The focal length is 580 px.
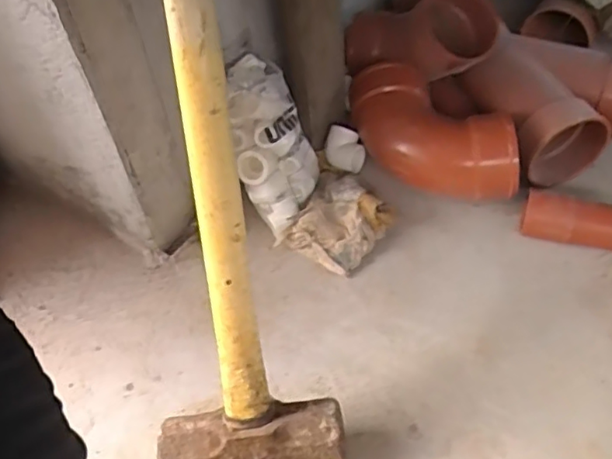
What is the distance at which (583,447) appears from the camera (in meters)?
0.590

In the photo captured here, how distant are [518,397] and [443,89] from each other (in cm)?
44.5

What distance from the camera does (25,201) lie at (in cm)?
86.4

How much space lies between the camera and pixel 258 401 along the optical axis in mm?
538

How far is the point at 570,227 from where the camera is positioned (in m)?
0.710

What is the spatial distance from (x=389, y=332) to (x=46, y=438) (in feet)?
1.526

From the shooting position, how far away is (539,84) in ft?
2.423

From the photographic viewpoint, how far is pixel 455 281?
0.717 metres

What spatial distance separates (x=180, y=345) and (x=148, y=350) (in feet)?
0.123

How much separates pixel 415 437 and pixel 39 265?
54.3 cm

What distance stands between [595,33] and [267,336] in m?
0.667

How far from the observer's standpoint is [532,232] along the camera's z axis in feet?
2.373

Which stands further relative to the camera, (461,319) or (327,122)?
(327,122)

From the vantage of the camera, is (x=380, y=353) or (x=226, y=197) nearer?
(x=226, y=197)

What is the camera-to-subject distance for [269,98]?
70.4 cm

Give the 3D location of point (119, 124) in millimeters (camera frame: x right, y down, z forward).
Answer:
(-197, -111, 616)

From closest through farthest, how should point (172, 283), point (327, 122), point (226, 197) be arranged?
point (226, 197) → point (172, 283) → point (327, 122)

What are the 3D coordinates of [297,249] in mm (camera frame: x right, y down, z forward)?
(-12, 26, 756)

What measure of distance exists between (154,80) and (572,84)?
1.786ft

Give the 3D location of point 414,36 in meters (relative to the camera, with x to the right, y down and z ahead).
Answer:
(0.148, -0.263, 0.796)

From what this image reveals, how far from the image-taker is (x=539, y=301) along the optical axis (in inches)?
27.23

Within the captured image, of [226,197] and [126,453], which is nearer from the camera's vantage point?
[226,197]

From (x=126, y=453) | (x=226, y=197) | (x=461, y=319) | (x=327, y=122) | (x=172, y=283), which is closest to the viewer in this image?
(x=226, y=197)
